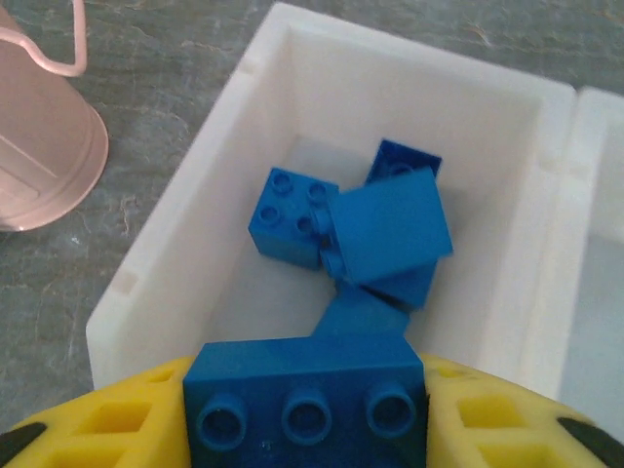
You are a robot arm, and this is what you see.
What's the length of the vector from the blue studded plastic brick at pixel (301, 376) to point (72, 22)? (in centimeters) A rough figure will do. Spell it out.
thirty centimetres
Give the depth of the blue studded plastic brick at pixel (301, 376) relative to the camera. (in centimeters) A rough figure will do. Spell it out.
seven centimetres
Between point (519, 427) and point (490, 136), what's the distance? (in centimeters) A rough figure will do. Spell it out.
thirteen centimetres
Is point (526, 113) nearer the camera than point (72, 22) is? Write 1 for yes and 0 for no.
1
